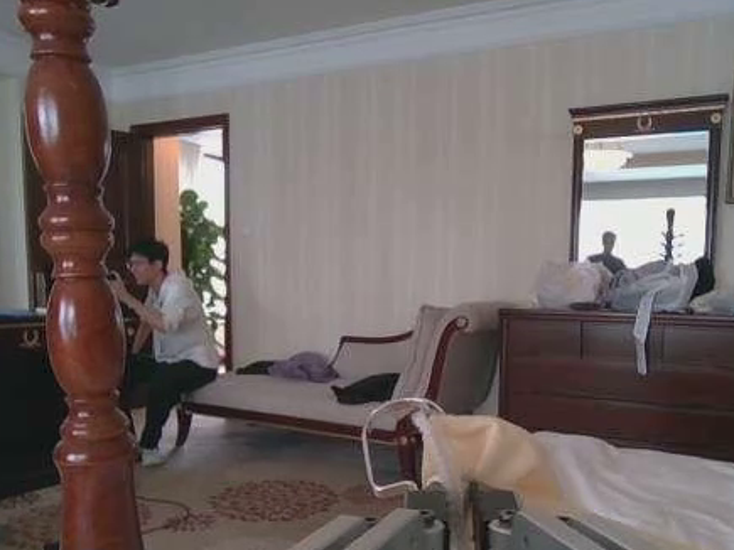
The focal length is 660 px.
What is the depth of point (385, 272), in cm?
404.6
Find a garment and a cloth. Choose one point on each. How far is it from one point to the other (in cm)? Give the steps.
Garment: pixel (167, 380), depth ≈ 364.5 cm
Cloth: pixel (186, 338), depth ≈ 378.1 cm
Gap in the image plane ≈ 24.2 cm
Depth gap = 378.1 − 364.5 = 13.6 cm
Straight-line distance = √(gap in the image plane² + depth gap²) = √(24.2² + 13.6²) = 27.8 cm
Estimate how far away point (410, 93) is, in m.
3.859
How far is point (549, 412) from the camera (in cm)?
316.2
